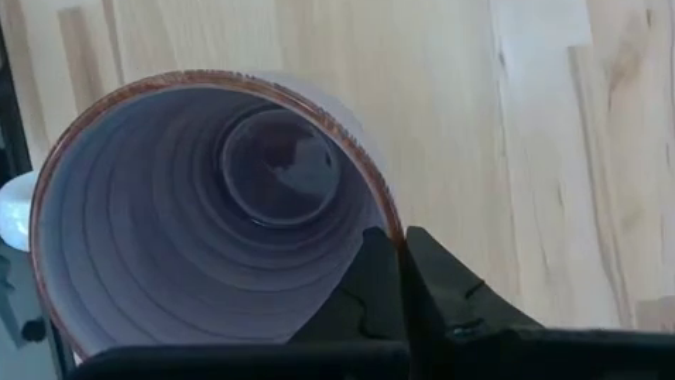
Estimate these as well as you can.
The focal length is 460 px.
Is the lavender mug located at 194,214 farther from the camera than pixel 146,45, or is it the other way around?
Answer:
Pixel 146,45 is more distant.
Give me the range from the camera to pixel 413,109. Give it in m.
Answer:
It's about 0.376 m away.
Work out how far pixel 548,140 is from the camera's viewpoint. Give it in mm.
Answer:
About 369 mm from the camera.
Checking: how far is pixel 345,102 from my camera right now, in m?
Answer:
About 0.381 m from the camera.
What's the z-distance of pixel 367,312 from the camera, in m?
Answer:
0.067 m.
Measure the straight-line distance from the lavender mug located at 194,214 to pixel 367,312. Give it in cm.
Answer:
11.1 cm
